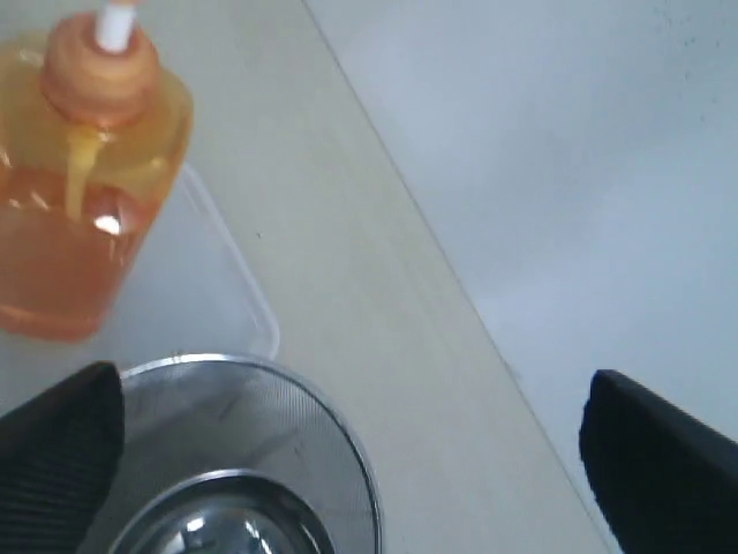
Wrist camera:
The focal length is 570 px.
Point (516, 189) has a depth from the camera of 50.3 cm.
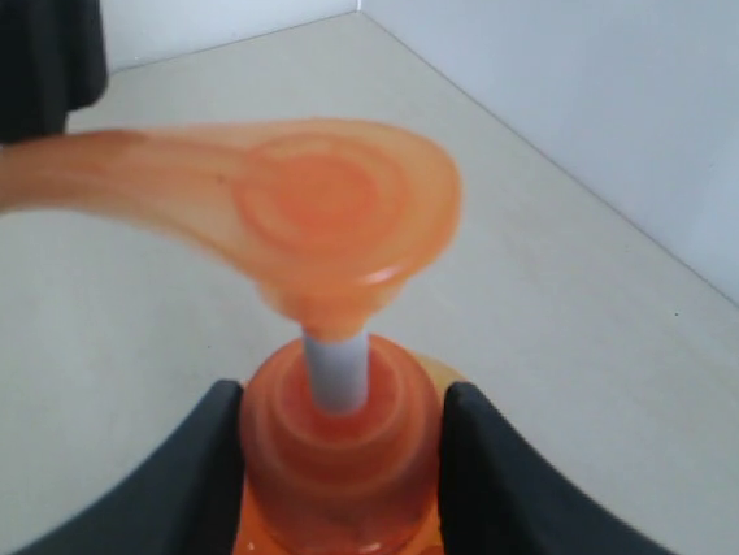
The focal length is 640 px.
Point (251, 81) has a depth from the camera of 65.6 cm.
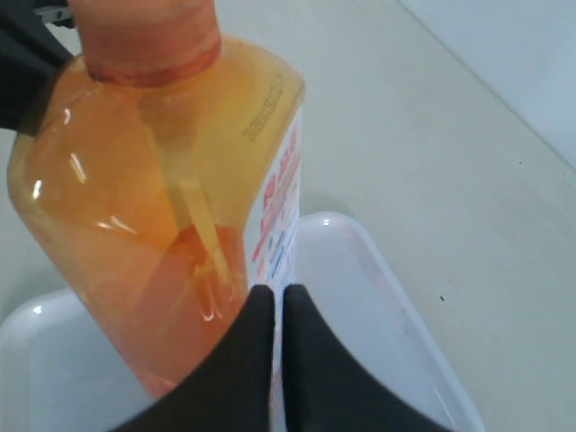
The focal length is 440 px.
Point (162, 214) has a depth from the camera of 12.1 cm.
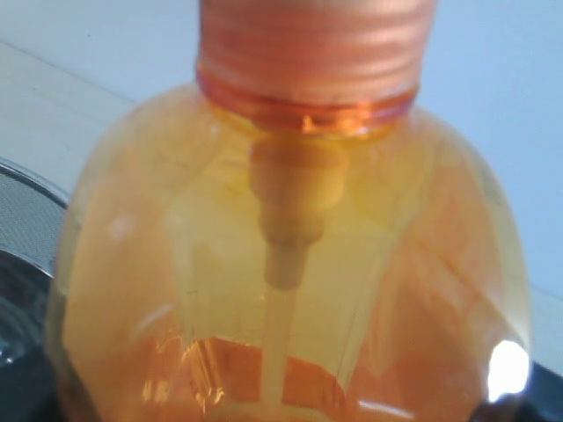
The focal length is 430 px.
Point (515, 82) has a depth from the camera of 35.5 cm.
